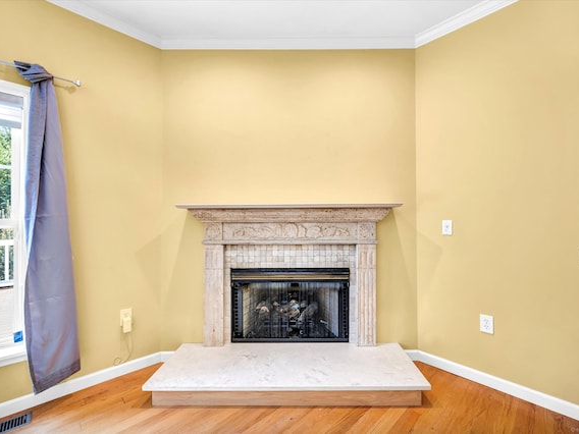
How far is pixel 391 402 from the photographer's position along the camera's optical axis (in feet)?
6.08

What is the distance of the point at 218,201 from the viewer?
8.20ft

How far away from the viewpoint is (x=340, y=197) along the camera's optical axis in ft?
8.08

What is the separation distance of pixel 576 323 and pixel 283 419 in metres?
1.82

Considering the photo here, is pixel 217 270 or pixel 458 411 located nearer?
pixel 458 411

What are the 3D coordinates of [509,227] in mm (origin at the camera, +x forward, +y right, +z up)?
(1955, 1491, -72)

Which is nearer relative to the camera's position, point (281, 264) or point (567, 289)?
point (567, 289)

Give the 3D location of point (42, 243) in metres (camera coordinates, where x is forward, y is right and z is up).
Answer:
(1.91, -1.54, -0.17)

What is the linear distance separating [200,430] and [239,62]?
263cm

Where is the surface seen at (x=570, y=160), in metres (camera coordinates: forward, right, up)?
(1.70, 1.67, 0.34)

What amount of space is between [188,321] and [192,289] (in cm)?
27

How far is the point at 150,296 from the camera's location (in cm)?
248

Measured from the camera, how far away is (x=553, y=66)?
1769 mm

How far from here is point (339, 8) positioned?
2109 mm

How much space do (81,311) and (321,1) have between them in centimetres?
274

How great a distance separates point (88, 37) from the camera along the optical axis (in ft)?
7.15

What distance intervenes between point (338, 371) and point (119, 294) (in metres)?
1.73

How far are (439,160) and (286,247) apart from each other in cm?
141

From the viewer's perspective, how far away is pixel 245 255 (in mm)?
2499

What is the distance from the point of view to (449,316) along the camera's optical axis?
2267mm
